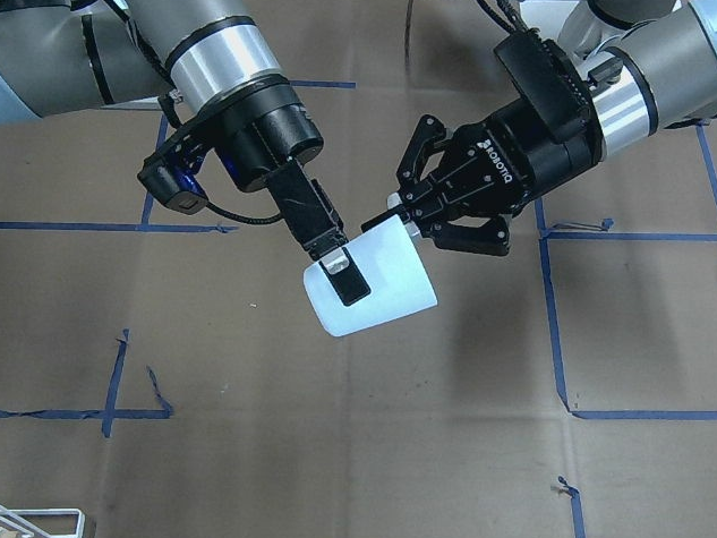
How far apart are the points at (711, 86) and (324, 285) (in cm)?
32.5
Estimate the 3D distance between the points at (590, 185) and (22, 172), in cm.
72.4
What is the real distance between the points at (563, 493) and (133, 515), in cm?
43.9
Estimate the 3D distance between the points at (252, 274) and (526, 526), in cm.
42.4
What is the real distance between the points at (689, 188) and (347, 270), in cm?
64.9
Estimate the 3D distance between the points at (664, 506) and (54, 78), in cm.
70.4
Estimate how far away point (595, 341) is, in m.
0.91
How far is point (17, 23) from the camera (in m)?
0.62
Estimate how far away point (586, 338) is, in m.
0.91
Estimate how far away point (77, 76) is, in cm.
64.7
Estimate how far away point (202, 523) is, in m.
0.79
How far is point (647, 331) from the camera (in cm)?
92.6
